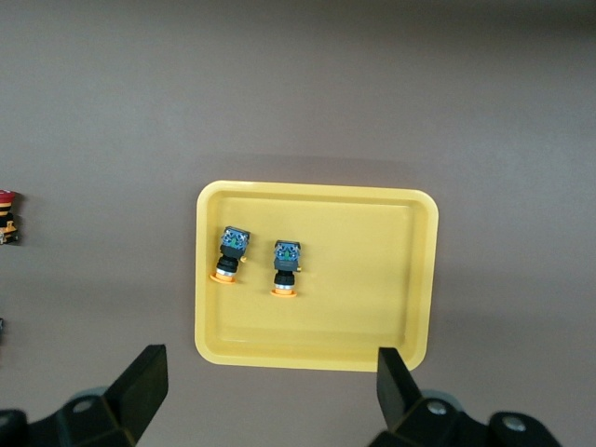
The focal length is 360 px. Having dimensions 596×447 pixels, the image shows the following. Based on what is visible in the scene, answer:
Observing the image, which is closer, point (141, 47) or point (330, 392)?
point (141, 47)

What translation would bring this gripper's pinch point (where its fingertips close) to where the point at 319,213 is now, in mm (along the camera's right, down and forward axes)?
(39, -76, 360)

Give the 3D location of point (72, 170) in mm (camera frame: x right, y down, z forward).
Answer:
(-331, -79, 519)

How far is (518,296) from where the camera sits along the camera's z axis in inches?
20.92

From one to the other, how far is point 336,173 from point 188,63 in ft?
0.850

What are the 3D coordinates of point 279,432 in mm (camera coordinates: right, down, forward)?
(-32, 323, 557)

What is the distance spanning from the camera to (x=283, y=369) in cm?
54.7

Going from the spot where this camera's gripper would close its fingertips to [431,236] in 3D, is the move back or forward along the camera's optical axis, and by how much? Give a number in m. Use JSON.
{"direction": "forward", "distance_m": 0.319}

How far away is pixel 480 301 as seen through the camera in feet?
1.748

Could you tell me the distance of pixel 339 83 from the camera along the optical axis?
0.504m

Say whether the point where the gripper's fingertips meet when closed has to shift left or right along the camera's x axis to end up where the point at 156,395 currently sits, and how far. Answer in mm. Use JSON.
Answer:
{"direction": "left", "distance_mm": 45}

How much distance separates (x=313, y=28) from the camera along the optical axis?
0.497 metres

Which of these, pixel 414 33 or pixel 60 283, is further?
pixel 60 283

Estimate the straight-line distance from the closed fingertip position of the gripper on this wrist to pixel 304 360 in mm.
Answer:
380

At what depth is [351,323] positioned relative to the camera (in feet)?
1.771

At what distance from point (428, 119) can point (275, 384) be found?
1.483 ft

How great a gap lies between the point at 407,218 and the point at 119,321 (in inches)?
17.97

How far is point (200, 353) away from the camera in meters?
0.510

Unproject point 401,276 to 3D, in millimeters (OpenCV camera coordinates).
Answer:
(150, 75, 531)

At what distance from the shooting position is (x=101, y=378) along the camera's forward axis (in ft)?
1.807

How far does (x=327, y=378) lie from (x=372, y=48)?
1.593 ft

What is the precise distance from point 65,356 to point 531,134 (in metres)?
0.765

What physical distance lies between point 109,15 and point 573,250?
0.743 metres

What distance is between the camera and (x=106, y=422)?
0.101 meters

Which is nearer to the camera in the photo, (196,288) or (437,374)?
(196,288)
